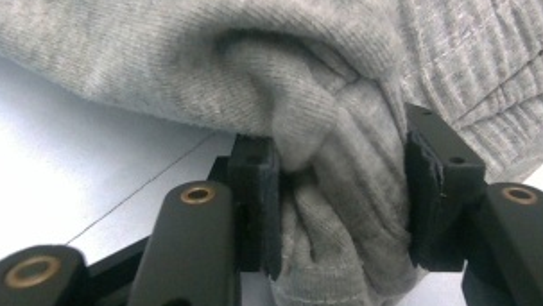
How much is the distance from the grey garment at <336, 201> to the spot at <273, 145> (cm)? 1.6 centimetres
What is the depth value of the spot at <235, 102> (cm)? 7.1 centimetres
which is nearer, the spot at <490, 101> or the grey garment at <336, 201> the grey garment at <336, 201>
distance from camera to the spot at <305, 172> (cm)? 7.7 centimetres
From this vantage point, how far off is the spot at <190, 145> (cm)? 10.5 centimetres
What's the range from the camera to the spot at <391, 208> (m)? 0.073 metres
